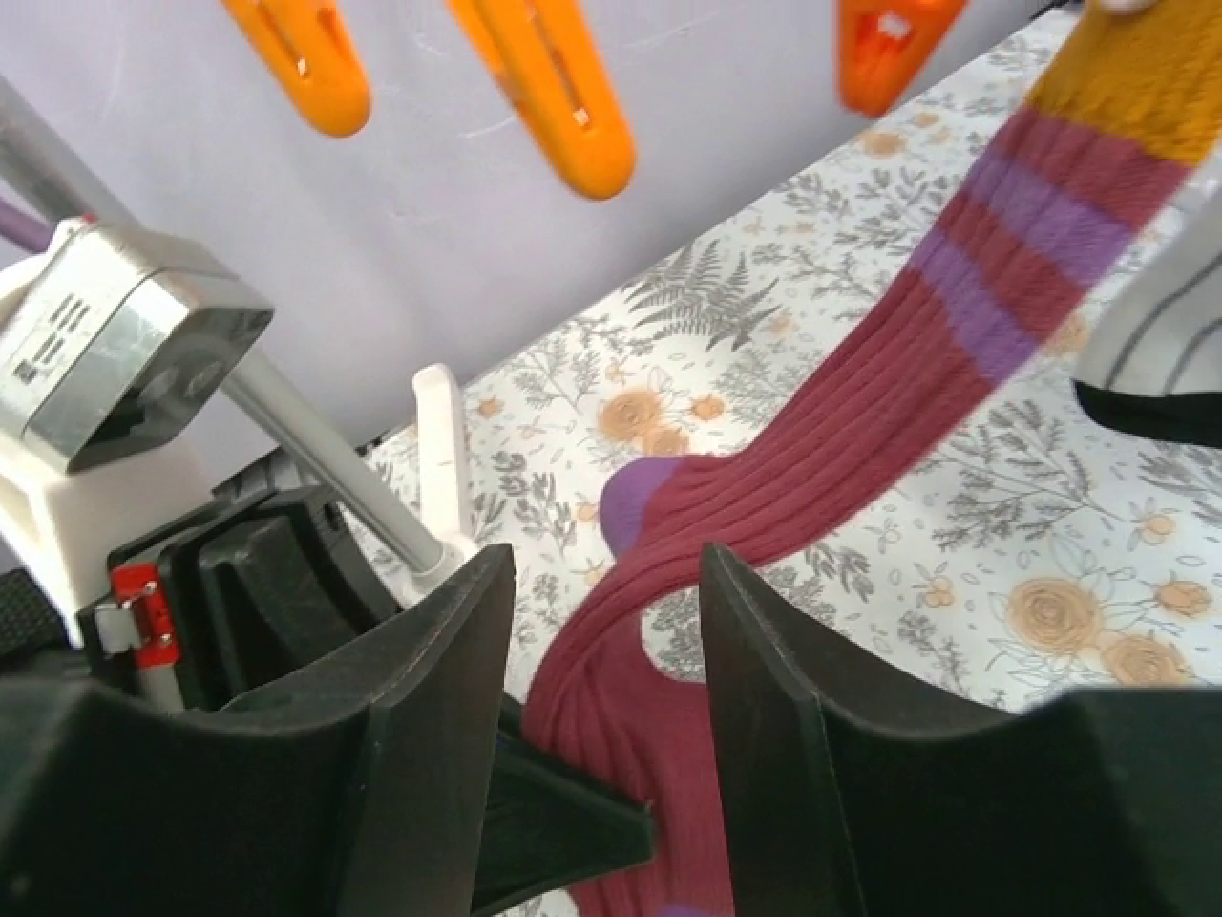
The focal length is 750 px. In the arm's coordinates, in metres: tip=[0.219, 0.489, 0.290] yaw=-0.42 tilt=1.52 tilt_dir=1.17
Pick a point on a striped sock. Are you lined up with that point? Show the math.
Striped sock: at (1121, 115)
Where the gripper would land if it went straight down: (803, 829)
Gap right in the image ≈ 0.098 m
Gap up in the image ≈ 0.037 m
Image right, in the arm's axes = (cos(yaw), sin(yaw)) = (cos(-0.42), sin(-0.42)) = (0.913, -0.408)
Image up, in the arm's axes = (-sin(yaw), cos(yaw)) = (0.408, 0.913)
Move = gap right · image right + gap up · image up = 0.098 · (0.913, -0.408) + 0.037 · (0.408, 0.913) = (0.105, -0.006) m
Goal = tip + move = (0.219, 0.489) + (0.105, -0.006) = (0.324, 0.483) m
Distance to move = √(0.105² + (-0.006)²) = 0.105 m
Lined up (within 0.02 m)? 0.105 ≥ 0.02, so no
